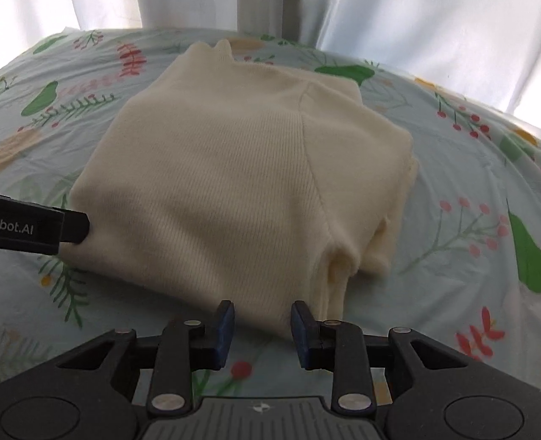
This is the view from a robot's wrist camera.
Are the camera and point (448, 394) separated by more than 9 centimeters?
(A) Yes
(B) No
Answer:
(B)
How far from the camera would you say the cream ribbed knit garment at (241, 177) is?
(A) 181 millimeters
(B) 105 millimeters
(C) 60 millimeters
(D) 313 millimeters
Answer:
(A)
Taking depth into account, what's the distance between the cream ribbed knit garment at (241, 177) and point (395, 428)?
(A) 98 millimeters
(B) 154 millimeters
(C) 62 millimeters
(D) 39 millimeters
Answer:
(B)
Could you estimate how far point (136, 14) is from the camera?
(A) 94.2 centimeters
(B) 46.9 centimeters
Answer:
(B)
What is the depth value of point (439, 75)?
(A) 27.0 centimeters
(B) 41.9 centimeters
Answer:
(B)
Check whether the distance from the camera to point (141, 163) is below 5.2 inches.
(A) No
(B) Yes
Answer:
(A)
